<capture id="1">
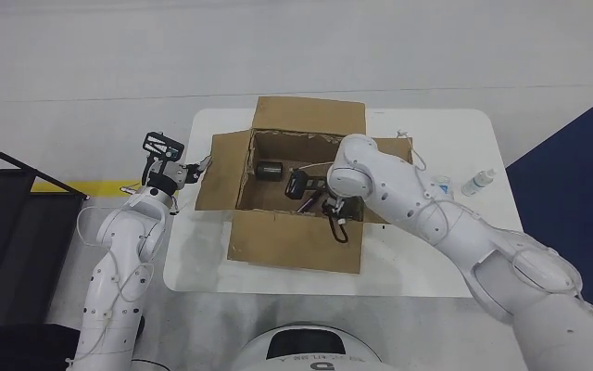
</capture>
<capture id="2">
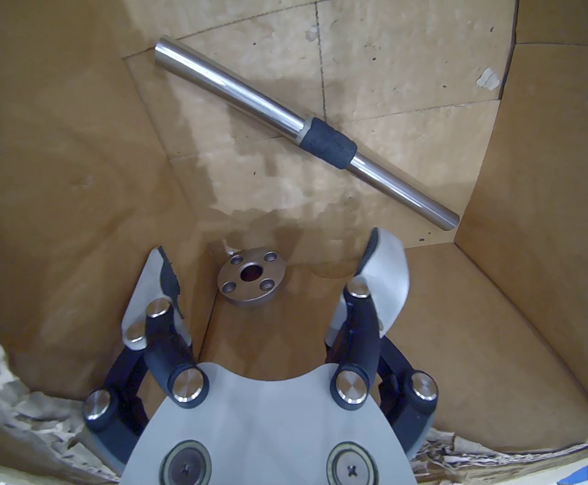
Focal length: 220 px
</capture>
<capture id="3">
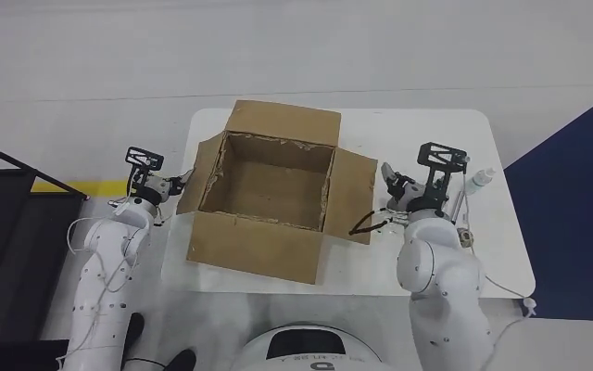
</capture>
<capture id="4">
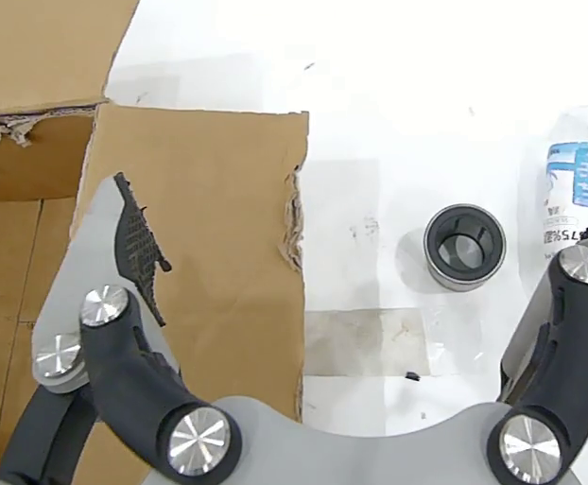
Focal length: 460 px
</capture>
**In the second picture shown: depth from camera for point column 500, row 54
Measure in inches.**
14.6 in.

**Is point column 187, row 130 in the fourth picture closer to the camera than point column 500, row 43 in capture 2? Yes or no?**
Yes.

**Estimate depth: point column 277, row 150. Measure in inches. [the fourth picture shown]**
10.6 in.

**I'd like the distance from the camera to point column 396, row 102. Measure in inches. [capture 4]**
15.4 in.

